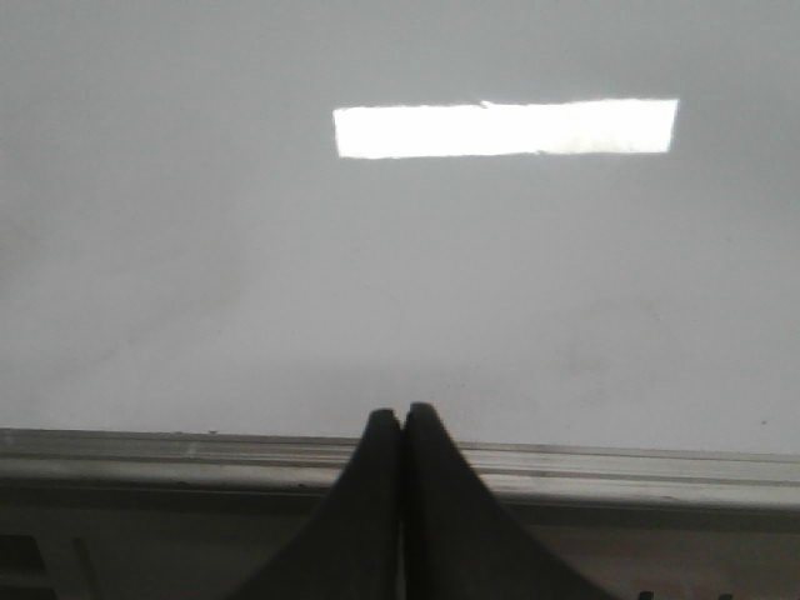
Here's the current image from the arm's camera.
Measured in the wrist cam image, the rail at pixel (626, 469)'s vertical distance from the end effector's aim line is 7.4 cm down.
I need to move sideways to line up with the rail at pixel (626, 469), and the move is 8.4 cm right.
Measured along the approach axis, the fingertips are short of the rail at pixel (626, 469) by 9.2 cm.
